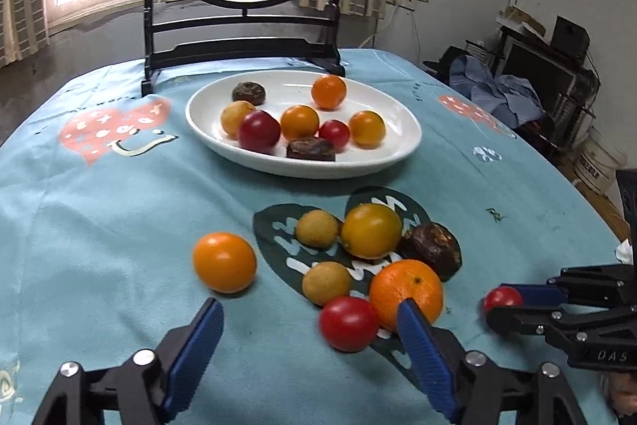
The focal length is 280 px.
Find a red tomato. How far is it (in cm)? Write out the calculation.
Position in the image: (349, 321)
Edges: (323, 336), (374, 311)
Apparent size = sqrt((374 - 323)**2 + (336 - 311)**2) = 57 px
Physical size ~ 2.9 cm
Distance from the camera = focal length * physical size / apparent size = 280 * 2.9 / 57 = 14.2 cm
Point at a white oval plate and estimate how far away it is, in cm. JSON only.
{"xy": [287, 88], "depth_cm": 37.2}
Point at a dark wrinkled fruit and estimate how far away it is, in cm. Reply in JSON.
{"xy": [428, 242], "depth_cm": 18.1}
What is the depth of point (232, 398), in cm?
11.8
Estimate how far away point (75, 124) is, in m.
0.257
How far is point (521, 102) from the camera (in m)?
0.857
